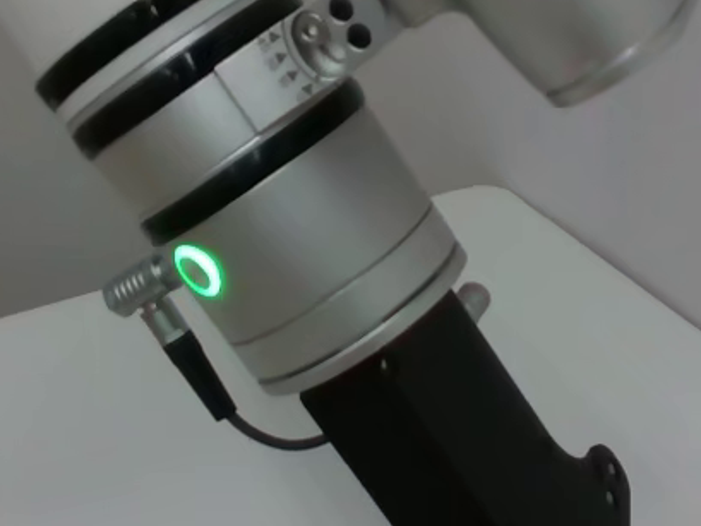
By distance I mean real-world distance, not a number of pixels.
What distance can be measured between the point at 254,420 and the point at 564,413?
0.571 ft

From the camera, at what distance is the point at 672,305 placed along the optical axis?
25.17 inches

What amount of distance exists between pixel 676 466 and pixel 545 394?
0.086 metres

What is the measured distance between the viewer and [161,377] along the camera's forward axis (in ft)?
2.057

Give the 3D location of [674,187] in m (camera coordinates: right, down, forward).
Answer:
(0.187, -0.043, 0.598)

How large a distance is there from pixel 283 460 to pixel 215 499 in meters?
0.044

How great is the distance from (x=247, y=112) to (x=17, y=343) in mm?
475

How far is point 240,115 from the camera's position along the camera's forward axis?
247 mm

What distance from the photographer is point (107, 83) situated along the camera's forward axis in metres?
0.246

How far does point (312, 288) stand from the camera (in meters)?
0.259

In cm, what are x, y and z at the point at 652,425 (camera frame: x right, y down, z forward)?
(16.1, 8.7, 54.9)

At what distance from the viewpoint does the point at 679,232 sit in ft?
1.992

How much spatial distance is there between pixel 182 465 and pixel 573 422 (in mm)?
212

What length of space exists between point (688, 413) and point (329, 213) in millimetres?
363

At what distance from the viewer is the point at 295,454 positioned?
21.87 inches

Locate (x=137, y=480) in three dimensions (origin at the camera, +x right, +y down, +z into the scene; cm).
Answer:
(-11.2, 11.5, 54.7)

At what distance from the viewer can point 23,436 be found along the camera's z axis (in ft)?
1.942

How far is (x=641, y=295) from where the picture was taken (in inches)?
25.75
